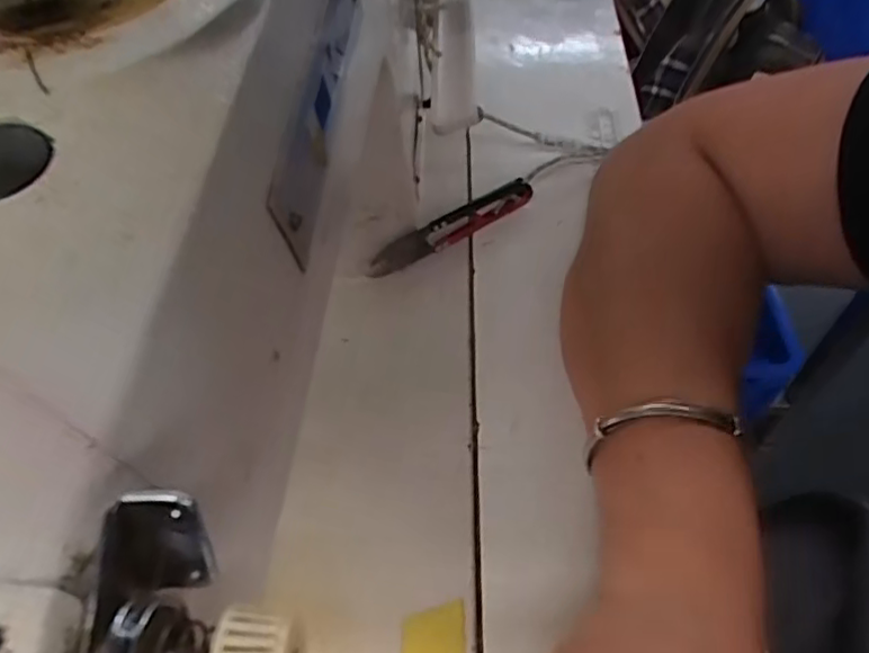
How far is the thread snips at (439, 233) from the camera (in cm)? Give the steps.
Opposite edges: (367, 270), (531, 187)
Physical span ≈ 10.3 cm
Span in the image = √((531 - 367)² + (270 - 187)²) = 184 px
Focal length ≈ 700 px
Depth = focal length × physical span / span in the image = 700 × 10.3 / 184 = 39.2 cm
